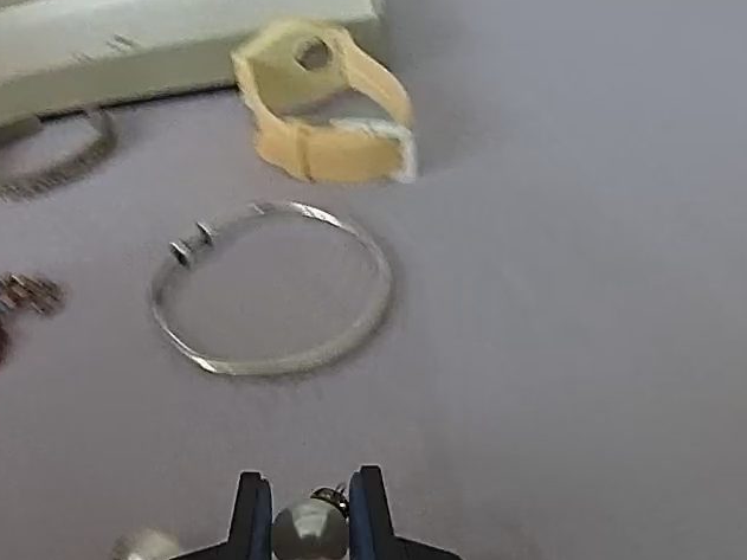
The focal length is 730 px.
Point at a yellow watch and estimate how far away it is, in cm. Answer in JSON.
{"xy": [295, 63], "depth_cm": 27.6}
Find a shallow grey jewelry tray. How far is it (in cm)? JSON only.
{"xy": [130, 31], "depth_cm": 40.2}
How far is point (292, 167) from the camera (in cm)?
25.2
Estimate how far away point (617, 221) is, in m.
0.223
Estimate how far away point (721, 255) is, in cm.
20.5
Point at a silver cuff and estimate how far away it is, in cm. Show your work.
Location: (182, 255)
Edge pixels: (150, 289), (392, 289)
Apparent span = 392 - 150 = 242 px
True span: about 7.3 cm
Depth = focal length * true span / apparent span = 730 * 7.3 / 242 = 22.0 cm
